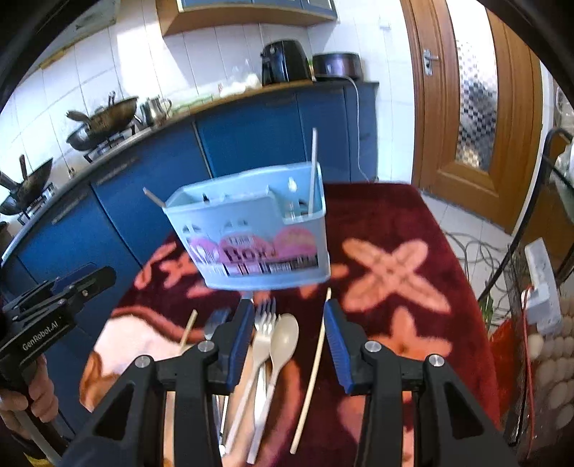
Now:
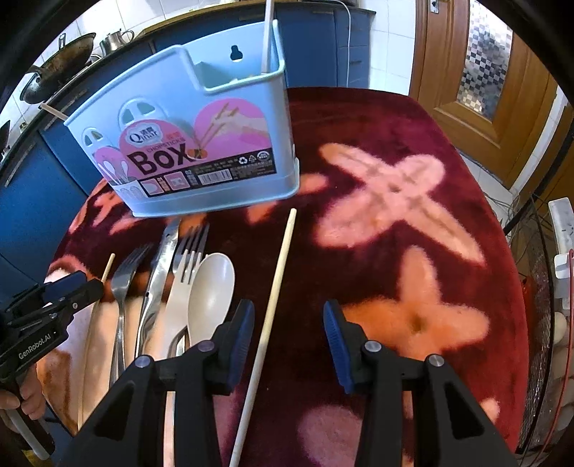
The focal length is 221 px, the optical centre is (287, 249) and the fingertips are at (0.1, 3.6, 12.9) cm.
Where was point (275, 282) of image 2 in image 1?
[321, 332]
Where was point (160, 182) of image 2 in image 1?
[240, 267]
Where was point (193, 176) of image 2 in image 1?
[266, 266]
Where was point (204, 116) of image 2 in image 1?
[281, 235]
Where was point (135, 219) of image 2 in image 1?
[210, 288]
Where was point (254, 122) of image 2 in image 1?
[308, 240]
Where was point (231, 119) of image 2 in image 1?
[295, 237]
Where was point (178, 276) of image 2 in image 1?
[260, 329]
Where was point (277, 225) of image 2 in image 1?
[319, 299]
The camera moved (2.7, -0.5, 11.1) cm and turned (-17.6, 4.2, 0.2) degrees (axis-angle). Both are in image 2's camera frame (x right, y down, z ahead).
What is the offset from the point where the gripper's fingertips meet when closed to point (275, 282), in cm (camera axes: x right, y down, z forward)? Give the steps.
Same point in image 1: (321, 332)
Lens distortion: too large to triangulate
Depth ≈ 13.1 cm
Right of the camera = (x - centre x) × depth / focal length = (275 - 287) × 13.1 / 221 = -0.7 cm
Down from the camera = (y - centre y) × depth / focal length = (282 - 249) × 13.1 / 221 = 2.0 cm
Offset = (right, down, depth) - fingertips = (-0.7, 2.0, 13.1) - (0.1, 3.6, 12.9) = (-0.8, -1.6, 0.2) cm
Between the fingers? maybe
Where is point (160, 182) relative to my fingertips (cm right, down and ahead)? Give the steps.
Same point in image 1: (240, 267)
Lens distortion: too large to triangulate
Depth ≈ 15.6 cm
Right of the camera ≈ -10.7 cm
Down from the camera ≈ -5.6 cm
Offset = (right, down, depth) - fingertips = (-10.7, -5.6, 15.6) - (0.1, 3.6, 12.9) = (-10.8, -9.2, 2.7) cm
Between the fingers? no
